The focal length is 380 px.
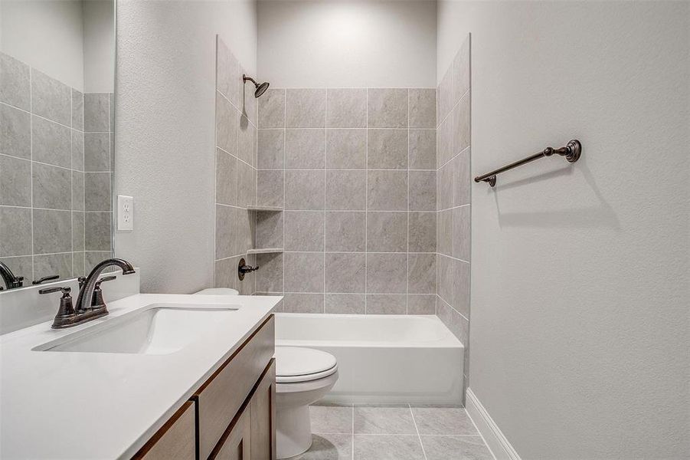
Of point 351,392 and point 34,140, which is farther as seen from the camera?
point 351,392

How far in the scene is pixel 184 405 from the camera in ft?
1.98

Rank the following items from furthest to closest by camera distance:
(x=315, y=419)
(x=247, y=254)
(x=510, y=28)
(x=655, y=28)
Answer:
(x=247, y=254)
(x=315, y=419)
(x=510, y=28)
(x=655, y=28)

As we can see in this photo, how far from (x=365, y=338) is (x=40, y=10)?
97.0 inches

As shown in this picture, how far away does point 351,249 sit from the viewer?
2.89m

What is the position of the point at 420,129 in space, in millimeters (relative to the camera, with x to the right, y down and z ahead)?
(572, -753, 2863)

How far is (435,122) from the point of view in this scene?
287cm

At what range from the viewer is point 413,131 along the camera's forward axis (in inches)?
113

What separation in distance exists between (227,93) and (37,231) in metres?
1.55

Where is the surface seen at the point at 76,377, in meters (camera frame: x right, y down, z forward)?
(-0.43, 0.24, 0.61)

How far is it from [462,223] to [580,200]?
114cm

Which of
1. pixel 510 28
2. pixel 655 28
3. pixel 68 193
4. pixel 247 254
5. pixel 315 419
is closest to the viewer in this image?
pixel 655 28

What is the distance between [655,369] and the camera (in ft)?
2.58

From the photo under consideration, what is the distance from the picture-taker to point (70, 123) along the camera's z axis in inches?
41.6

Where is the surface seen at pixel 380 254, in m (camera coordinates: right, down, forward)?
(0.27, 0.18, 2.88)

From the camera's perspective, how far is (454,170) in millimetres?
2359

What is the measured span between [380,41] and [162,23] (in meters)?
1.79

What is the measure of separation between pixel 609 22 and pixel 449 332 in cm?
187

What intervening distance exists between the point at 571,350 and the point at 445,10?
7.99 feet

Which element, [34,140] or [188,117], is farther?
[188,117]

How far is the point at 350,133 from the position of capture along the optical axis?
2.87 meters

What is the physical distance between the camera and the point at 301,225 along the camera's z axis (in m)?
2.90

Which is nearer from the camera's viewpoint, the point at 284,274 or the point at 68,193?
the point at 68,193
